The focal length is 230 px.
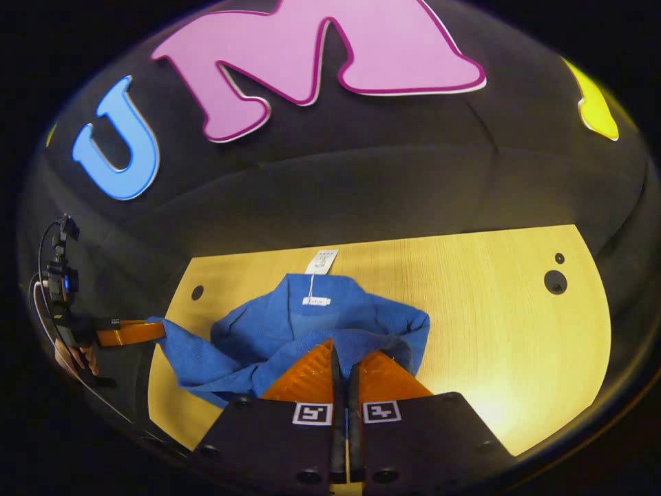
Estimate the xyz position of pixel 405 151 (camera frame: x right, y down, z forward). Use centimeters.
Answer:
(9.6, -14.4, 25.1)

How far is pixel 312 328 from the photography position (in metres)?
0.355

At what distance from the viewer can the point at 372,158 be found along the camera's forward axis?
272 mm

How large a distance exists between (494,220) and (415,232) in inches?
6.54

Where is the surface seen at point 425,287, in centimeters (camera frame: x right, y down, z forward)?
(16.2, 7.6, 34.8)

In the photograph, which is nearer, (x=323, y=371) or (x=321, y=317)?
(x=323, y=371)

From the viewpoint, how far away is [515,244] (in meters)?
0.325

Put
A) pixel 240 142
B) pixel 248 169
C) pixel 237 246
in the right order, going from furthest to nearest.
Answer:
pixel 237 246 → pixel 248 169 → pixel 240 142

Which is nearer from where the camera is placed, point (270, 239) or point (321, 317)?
point (321, 317)

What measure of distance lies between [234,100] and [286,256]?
1.300 ft

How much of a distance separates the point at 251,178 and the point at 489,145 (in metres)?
0.358

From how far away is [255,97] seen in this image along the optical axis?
0.195 meters

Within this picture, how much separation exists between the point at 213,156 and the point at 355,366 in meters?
0.356

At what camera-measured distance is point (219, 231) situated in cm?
48.2

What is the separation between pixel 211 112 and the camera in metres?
0.210

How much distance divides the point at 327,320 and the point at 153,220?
1.741 ft

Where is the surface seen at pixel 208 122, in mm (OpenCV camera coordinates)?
(-171, -199, 223)

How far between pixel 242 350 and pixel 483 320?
43.4 cm

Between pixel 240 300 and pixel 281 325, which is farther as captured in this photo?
pixel 240 300

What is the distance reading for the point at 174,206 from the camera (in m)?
0.397

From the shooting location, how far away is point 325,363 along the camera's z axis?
10.3 centimetres

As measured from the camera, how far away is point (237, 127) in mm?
237

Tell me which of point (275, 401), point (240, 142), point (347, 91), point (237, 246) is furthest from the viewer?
point (237, 246)
